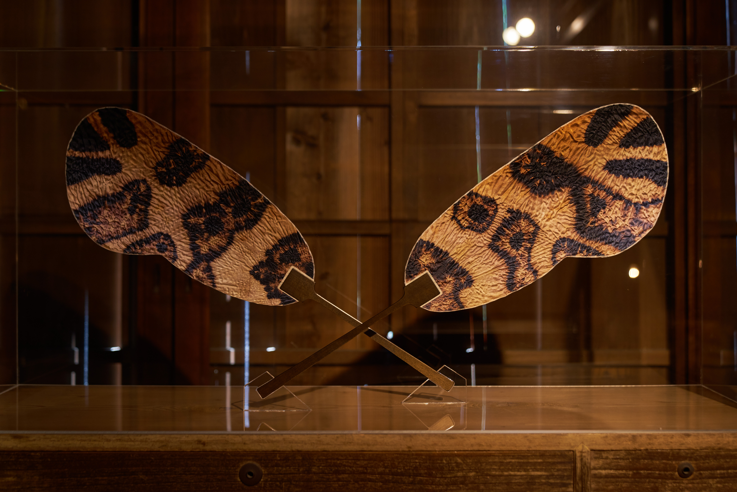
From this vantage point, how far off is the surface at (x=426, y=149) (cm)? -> 60.1 centimetres
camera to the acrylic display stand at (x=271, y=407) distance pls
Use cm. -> 52.7 centimetres
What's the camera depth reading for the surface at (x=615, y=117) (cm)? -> 55.7 centimetres
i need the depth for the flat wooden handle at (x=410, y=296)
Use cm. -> 54.5 centimetres
